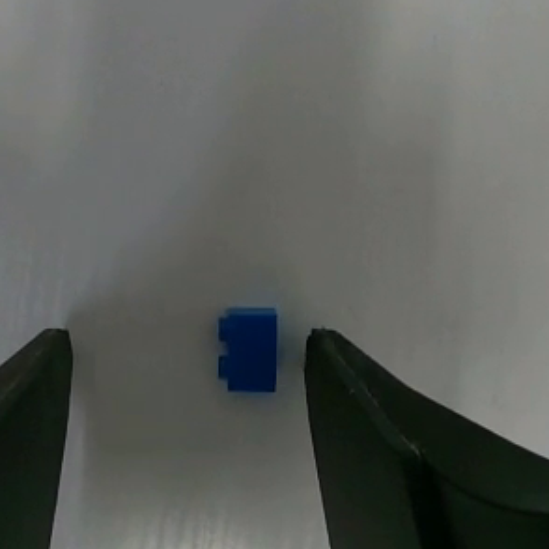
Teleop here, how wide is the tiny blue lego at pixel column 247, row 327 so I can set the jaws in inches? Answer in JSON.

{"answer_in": 0.4}

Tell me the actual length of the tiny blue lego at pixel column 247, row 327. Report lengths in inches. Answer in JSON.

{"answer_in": 0.7}

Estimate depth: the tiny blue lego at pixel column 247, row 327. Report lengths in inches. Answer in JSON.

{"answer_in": 5.8}

